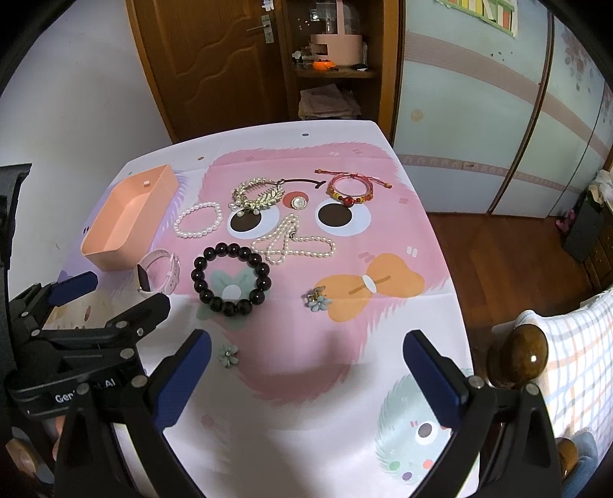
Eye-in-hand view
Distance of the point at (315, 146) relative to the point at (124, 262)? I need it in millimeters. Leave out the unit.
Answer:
359
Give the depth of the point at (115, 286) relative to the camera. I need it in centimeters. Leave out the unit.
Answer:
24.6
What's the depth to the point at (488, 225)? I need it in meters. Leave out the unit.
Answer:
1.101
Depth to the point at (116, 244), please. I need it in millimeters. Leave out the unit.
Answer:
291
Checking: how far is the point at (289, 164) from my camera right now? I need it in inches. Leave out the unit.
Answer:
13.8
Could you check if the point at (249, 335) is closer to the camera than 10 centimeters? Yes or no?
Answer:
no
